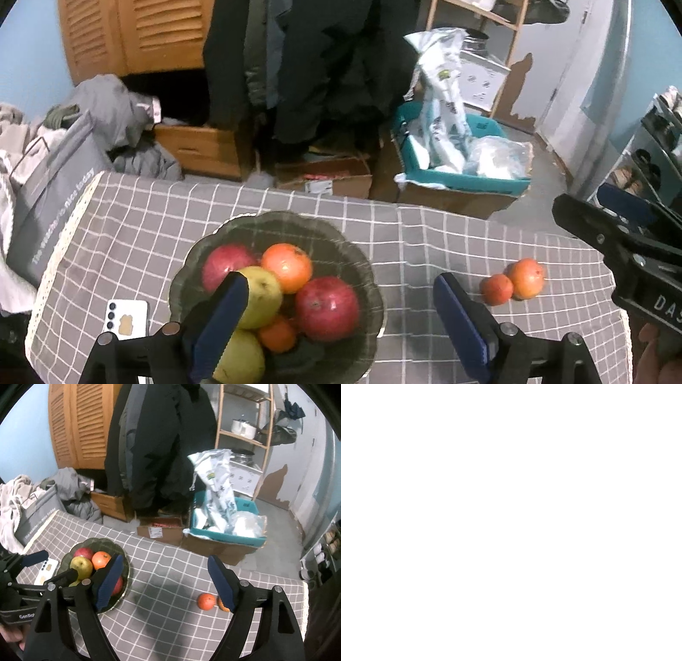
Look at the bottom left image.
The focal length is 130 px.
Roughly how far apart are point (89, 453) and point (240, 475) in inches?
35.77

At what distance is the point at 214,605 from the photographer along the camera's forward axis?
25.4 cm

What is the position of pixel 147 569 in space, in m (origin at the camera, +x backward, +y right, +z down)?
(-0.339, -0.047, 0.130)

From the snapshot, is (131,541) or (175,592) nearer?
(175,592)

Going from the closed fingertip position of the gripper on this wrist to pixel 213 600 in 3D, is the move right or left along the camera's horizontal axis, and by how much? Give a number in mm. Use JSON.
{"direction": "right", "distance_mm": 111}

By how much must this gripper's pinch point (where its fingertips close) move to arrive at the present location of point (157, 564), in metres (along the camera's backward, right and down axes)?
(-0.218, -0.022, 0.079)

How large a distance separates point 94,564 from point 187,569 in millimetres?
257

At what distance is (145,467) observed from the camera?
481 millimetres

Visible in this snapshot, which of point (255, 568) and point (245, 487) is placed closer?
point (245, 487)

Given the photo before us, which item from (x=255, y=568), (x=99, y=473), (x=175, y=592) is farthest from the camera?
(x=99, y=473)

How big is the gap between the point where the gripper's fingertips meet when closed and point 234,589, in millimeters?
75

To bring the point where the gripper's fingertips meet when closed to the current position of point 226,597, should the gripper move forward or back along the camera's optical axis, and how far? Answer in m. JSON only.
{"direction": "back", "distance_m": 0.059}

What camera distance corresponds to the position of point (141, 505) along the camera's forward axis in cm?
60.7

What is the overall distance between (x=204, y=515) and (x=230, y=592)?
532 mm

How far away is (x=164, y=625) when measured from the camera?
0.776 feet

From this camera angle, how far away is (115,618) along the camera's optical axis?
0.783ft

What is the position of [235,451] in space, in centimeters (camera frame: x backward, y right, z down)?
(-64.1, 43.4, -42.9)

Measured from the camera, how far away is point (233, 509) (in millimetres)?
555

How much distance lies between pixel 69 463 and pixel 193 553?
3.529ft

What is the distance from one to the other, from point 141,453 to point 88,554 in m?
0.39

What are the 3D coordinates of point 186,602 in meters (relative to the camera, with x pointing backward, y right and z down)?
(-0.284, 0.054, 0.203)

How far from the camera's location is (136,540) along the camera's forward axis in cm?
40.7

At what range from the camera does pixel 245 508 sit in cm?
63.3

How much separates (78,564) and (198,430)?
639mm

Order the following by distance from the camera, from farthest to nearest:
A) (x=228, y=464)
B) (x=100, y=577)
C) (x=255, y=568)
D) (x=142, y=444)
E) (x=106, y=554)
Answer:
(x=255, y=568) → (x=228, y=464) → (x=142, y=444) → (x=106, y=554) → (x=100, y=577)

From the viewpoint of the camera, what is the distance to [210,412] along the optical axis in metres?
0.53

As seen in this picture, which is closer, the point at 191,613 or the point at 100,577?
the point at 100,577
